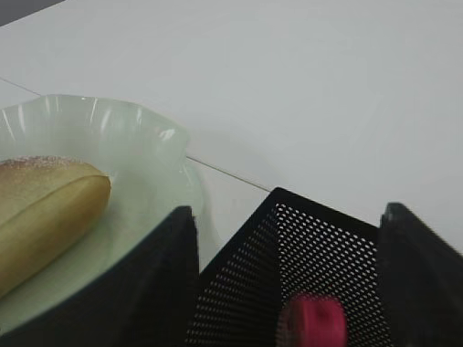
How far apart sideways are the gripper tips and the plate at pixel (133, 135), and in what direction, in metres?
Left 0.109 metres
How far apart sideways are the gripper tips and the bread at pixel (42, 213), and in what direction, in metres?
Left 0.138 metres
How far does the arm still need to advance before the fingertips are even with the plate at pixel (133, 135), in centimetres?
20.3 centimetres
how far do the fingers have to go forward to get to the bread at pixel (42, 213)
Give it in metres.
0.119 metres
